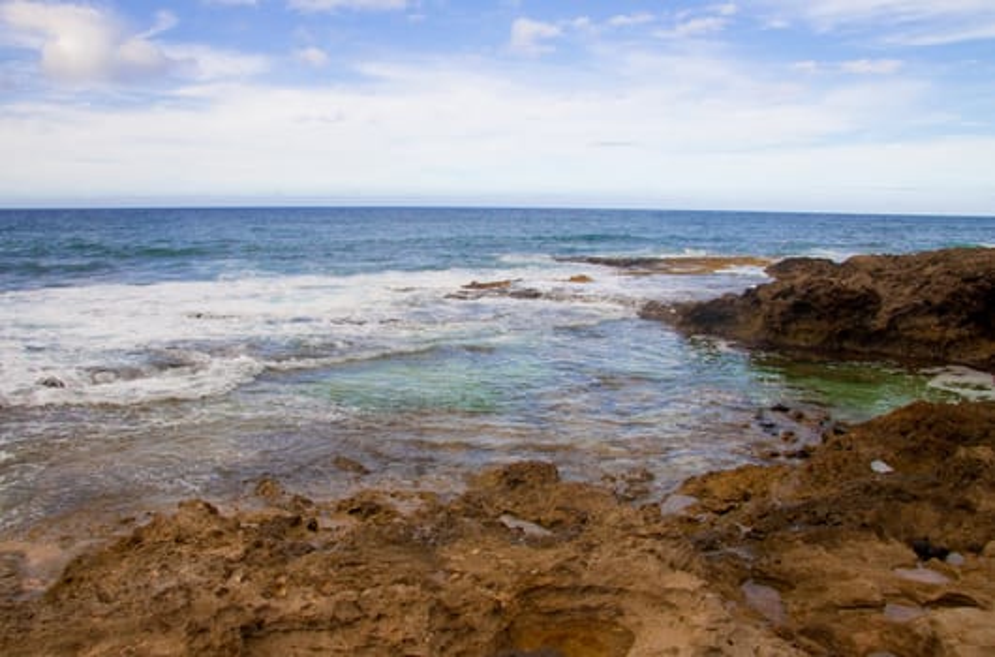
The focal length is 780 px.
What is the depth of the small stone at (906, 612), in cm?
449.6
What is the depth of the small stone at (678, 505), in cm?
687.7
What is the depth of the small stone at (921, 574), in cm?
491.4
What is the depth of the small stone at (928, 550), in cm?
535.2
